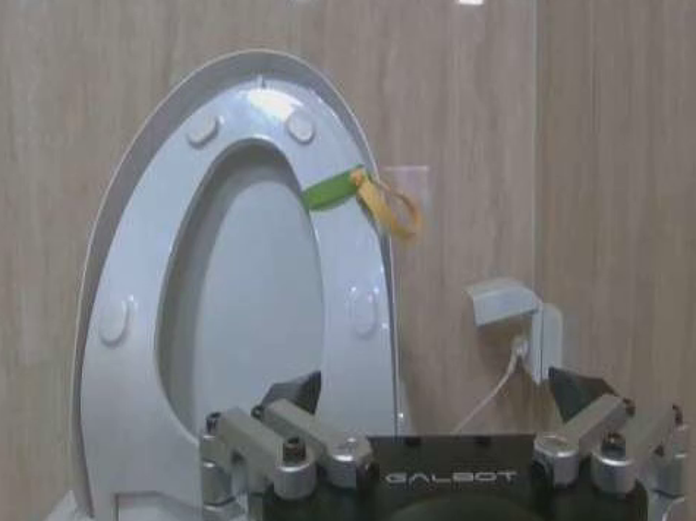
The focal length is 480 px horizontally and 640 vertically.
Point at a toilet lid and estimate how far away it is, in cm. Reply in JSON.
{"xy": [224, 291], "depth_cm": 63.3}
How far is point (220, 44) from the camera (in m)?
0.895
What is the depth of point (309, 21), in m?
0.907
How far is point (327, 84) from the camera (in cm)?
64.5
